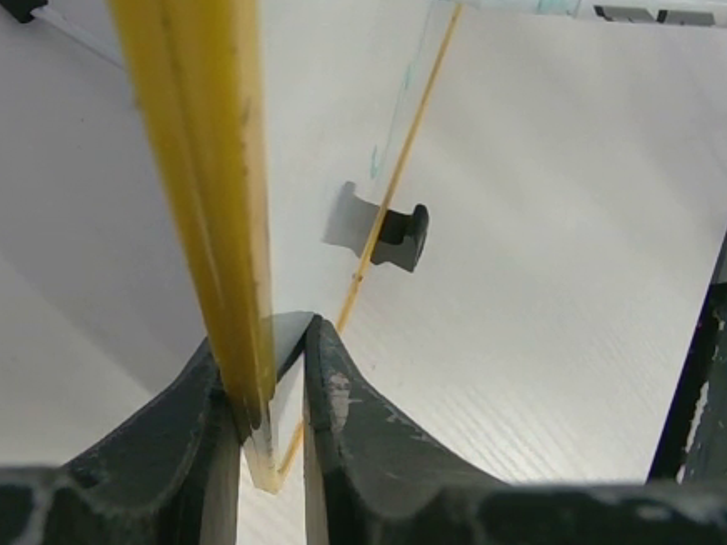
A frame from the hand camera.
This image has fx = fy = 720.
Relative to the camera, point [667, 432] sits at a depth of 400mm.
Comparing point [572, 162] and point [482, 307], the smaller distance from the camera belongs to point [482, 307].
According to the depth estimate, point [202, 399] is 99mm from the camera.
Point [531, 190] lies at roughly 352mm from the camera.
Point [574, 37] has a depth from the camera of 399mm.
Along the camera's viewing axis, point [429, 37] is 315mm out.
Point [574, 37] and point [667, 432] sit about 216mm from each other.
